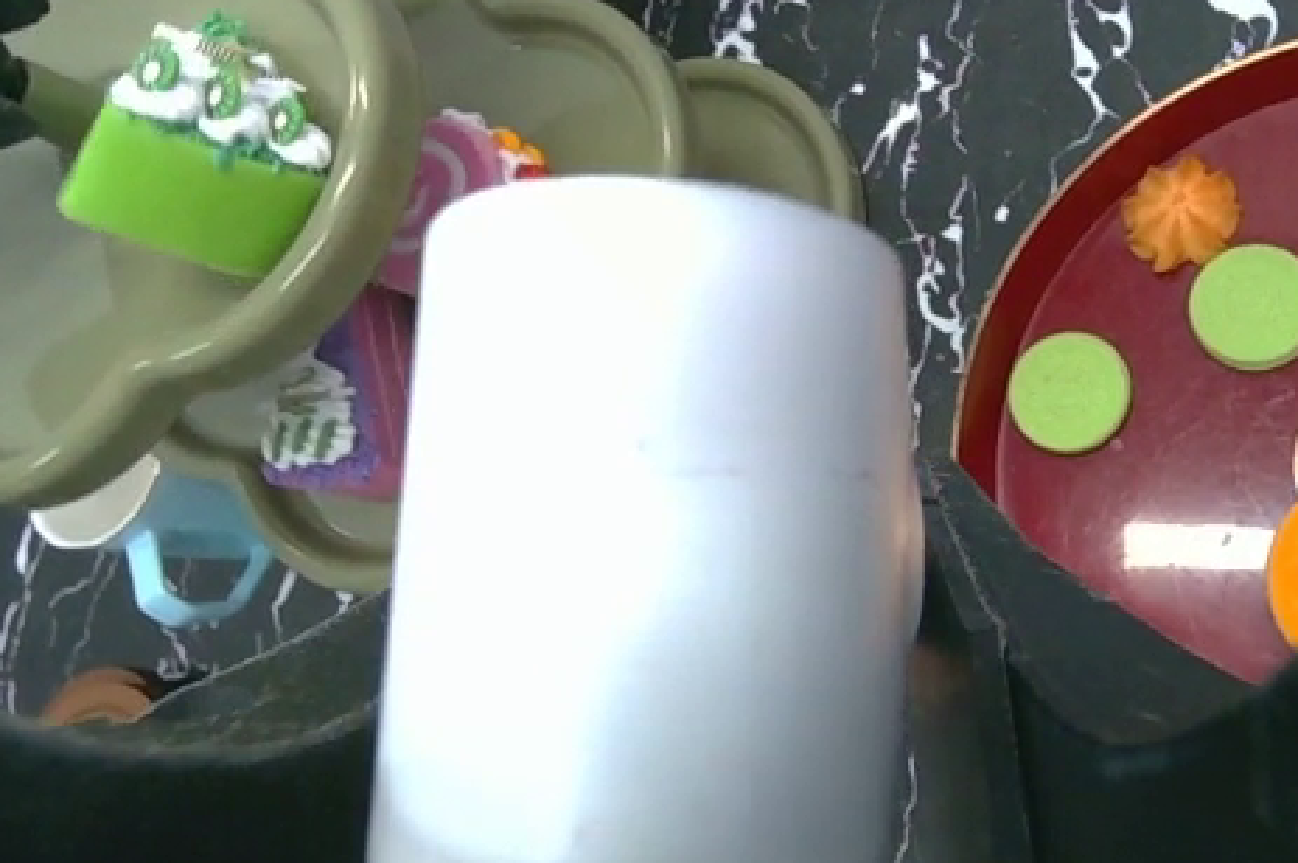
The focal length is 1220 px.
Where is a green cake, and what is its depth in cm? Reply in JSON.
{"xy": [194, 180], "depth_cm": 26.6}
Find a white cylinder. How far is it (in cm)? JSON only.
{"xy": [657, 502], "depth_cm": 8.1}
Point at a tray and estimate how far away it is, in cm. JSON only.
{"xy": [46, 334], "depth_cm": 31.6}
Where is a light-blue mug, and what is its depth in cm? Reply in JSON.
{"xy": [161, 516], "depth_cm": 48.7}
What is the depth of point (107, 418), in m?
0.29
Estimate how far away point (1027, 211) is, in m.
0.48
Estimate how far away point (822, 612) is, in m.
0.08
